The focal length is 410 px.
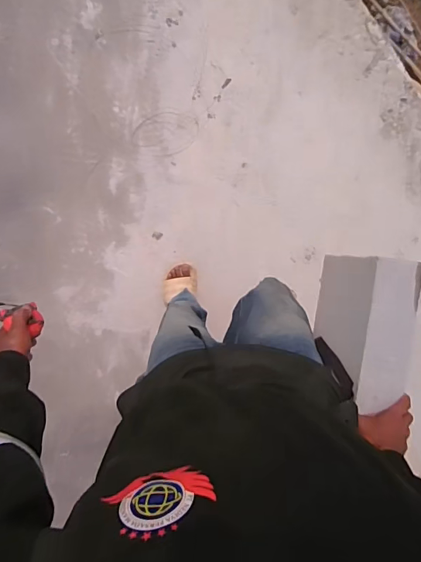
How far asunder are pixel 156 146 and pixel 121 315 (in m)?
0.619

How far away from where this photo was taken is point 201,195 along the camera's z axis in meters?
1.492

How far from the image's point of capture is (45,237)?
4.631 ft

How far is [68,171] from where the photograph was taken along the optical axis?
1.422 m

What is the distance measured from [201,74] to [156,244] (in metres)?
0.615

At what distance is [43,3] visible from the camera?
1341 millimetres

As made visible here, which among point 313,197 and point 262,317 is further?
point 313,197

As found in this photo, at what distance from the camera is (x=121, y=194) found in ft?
4.763

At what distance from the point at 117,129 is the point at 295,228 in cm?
72.6

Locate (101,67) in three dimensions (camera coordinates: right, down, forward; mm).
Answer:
(-371, -728, 1397)

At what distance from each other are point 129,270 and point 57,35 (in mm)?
818

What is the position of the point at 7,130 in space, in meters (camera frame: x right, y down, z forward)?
(-0.689, -0.513, 1.400)

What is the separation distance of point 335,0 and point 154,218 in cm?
100.6

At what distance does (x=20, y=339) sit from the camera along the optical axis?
25.54 inches

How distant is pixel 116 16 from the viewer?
138.1cm

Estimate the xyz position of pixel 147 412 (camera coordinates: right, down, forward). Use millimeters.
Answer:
(-75, 155, 495)

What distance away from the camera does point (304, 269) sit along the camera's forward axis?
60.47 inches

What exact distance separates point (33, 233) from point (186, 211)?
53.3 cm

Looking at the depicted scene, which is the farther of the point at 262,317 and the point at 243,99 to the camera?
the point at 243,99

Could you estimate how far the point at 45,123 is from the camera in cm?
139.9
